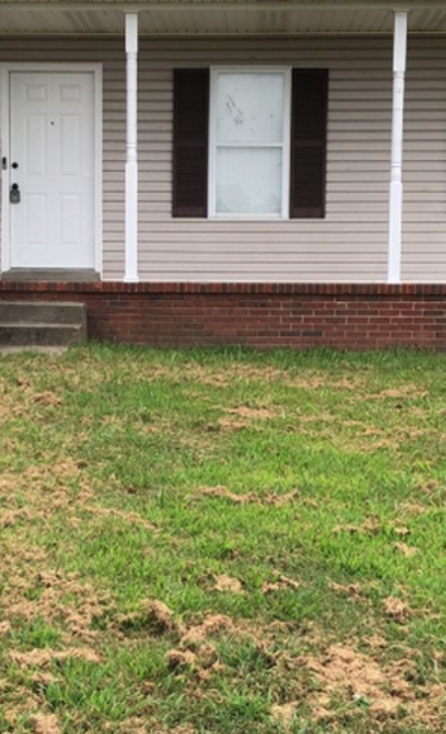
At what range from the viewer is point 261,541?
4075mm

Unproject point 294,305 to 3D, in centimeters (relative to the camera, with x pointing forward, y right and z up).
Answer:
(956, 58, 50)

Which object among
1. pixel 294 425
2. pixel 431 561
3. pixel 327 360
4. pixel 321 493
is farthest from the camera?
pixel 327 360

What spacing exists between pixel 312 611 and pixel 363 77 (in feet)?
29.4

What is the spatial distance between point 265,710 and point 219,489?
1958mm

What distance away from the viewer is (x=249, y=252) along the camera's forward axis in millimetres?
11698

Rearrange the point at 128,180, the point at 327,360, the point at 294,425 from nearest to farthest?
1. the point at 294,425
2. the point at 327,360
3. the point at 128,180

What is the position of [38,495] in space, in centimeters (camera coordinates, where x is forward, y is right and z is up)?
(467, -75, -52)

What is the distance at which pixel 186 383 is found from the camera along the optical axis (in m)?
7.35

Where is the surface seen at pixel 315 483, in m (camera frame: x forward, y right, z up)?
(4.91, 0.39, -0.49)

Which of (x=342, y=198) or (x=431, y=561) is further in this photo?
(x=342, y=198)

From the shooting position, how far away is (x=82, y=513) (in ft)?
14.5

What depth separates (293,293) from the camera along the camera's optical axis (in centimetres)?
956

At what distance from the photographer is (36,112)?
1164 cm

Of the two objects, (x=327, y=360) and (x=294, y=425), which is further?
(x=327, y=360)

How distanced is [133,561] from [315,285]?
19.3 ft

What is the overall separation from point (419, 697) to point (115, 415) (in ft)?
11.5

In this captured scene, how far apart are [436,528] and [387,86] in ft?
26.5

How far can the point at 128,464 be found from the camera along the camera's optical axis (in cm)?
516

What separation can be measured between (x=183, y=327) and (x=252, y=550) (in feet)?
18.6

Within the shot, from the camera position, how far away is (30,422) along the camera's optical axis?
6.01 m

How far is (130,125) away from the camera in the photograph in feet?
33.7

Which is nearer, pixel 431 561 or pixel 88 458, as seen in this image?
pixel 431 561
